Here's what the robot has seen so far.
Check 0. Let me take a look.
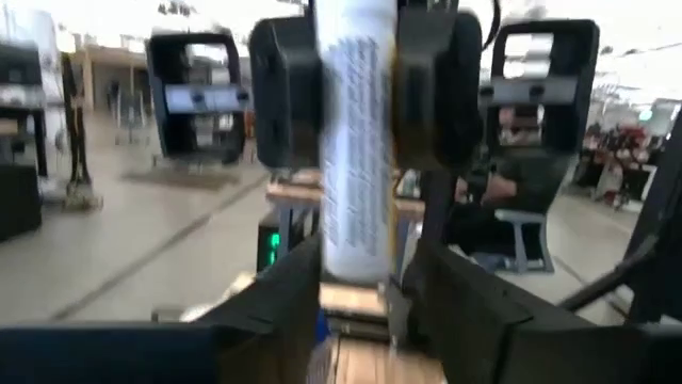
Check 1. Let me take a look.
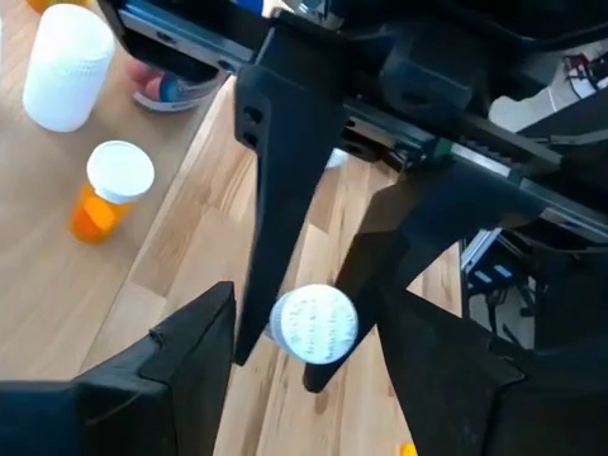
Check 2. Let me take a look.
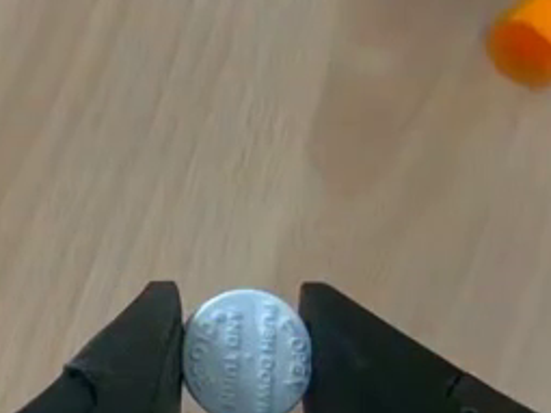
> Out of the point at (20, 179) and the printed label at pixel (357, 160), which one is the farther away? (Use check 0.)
the point at (20, 179)
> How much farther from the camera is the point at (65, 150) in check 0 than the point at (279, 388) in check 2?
3.85 meters
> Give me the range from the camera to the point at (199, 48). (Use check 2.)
0.18 meters
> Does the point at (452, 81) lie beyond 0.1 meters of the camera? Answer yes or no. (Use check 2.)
yes
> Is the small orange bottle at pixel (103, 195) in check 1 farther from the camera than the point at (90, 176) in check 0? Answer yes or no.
no
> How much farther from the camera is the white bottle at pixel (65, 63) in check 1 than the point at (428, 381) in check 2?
0.11 meters
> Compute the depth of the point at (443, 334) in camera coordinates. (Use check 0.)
0.09 meters
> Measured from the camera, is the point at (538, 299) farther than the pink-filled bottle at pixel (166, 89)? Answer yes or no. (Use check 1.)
yes
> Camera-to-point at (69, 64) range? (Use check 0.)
3.70 meters
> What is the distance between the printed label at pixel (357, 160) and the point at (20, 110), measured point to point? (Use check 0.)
4.37 meters
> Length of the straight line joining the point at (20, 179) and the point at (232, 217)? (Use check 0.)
1.75 meters
